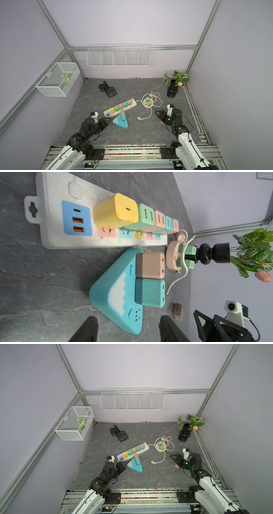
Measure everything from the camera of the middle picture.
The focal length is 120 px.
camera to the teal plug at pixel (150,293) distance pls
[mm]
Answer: 186 mm
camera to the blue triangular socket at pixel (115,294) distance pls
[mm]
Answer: 142 mm
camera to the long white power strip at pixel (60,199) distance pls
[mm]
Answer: 113 mm
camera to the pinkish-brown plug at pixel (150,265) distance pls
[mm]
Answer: 190 mm
